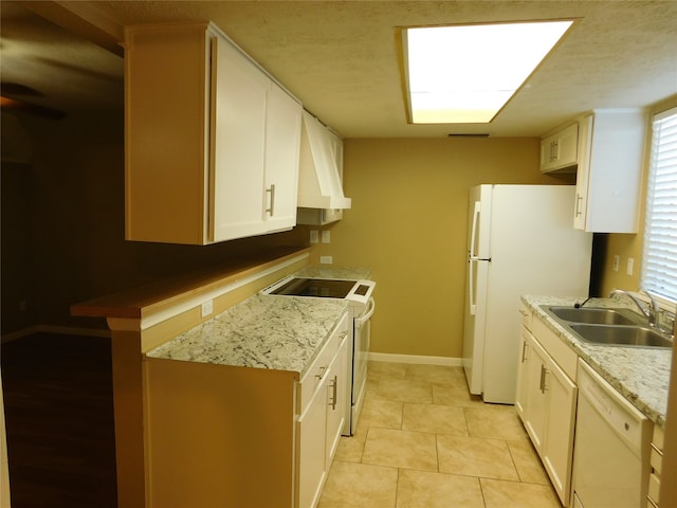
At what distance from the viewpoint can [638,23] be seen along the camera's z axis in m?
1.58

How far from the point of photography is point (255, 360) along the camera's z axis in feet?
5.80

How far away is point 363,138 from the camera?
4246mm

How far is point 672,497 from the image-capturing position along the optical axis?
0.77m

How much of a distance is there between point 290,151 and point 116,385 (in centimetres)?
162

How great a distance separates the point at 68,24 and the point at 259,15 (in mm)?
673

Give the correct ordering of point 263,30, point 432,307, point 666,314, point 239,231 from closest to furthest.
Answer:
point 263,30 < point 239,231 < point 666,314 < point 432,307

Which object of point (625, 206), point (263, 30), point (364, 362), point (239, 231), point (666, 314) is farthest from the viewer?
point (364, 362)

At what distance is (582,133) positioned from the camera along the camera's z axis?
3047 millimetres

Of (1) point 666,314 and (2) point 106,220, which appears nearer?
(1) point 666,314

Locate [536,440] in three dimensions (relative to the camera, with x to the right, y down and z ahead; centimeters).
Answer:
(122, 115, 271)

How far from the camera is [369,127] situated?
12.0ft

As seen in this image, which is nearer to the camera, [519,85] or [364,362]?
[519,85]

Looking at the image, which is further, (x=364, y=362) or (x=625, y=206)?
(x=364, y=362)

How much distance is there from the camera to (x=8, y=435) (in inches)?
113

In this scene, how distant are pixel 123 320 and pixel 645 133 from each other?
3.23 metres

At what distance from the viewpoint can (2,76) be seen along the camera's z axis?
9.43 ft

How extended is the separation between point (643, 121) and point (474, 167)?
57.7 inches

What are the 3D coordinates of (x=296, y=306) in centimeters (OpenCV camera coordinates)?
(-26, 32, 270)

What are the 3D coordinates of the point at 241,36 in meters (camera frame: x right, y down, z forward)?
(-0.39, -0.89, 1.79)

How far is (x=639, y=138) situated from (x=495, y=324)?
1.62m

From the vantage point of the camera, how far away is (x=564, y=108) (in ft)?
9.34

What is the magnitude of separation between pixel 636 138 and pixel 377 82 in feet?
6.00
